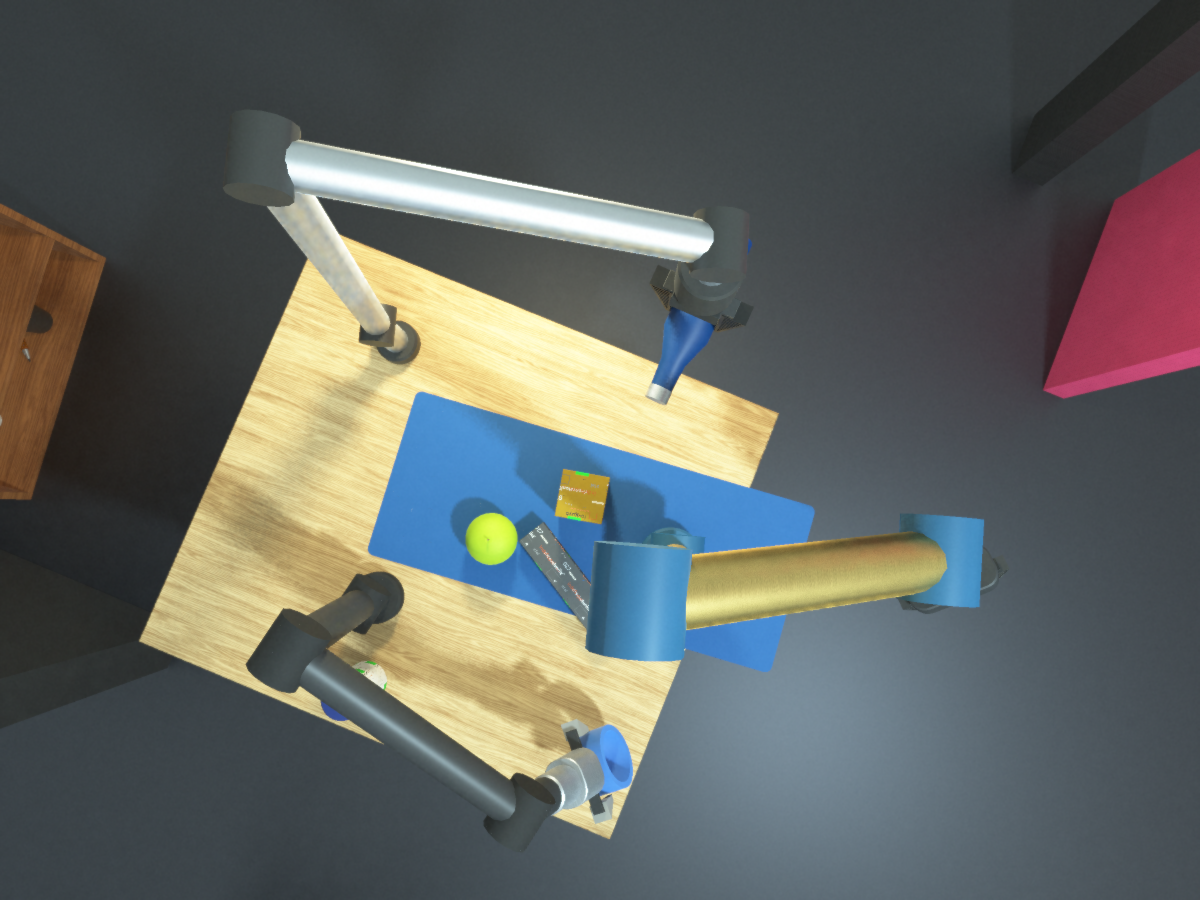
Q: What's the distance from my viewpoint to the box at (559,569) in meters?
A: 1.42
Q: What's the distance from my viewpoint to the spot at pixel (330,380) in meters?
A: 1.48
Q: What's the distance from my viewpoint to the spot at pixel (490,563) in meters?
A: 1.41
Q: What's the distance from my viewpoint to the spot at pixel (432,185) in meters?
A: 0.72
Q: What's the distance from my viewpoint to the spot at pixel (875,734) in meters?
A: 2.21
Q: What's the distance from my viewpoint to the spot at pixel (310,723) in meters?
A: 2.21
